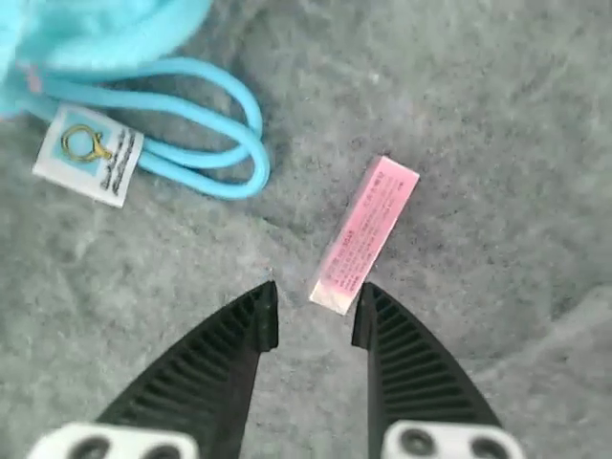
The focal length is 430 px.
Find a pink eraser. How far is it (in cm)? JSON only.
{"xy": [366, 233], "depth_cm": 15.9}
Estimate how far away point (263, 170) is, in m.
0.159
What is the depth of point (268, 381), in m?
0.183
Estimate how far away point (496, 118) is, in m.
0.161
